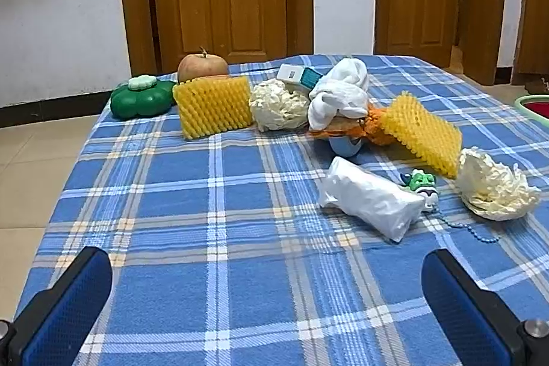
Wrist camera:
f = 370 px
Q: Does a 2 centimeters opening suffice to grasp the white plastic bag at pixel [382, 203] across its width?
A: no
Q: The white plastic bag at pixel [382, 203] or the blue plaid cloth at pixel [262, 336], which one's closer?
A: the blue plaid cloth
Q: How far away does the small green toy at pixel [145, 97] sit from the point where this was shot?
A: 0.423 meters
